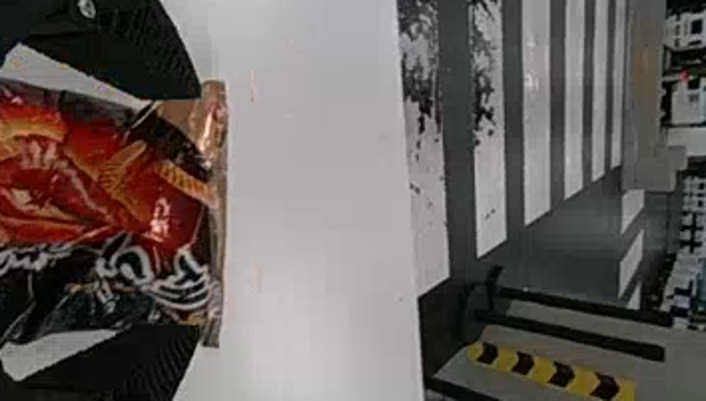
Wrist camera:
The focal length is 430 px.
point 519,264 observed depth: 2925 mm
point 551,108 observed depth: 3225 mm
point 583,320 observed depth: 2631 mm
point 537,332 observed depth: 2112 mm
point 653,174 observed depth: 5441 mm
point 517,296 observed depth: 2563 mm
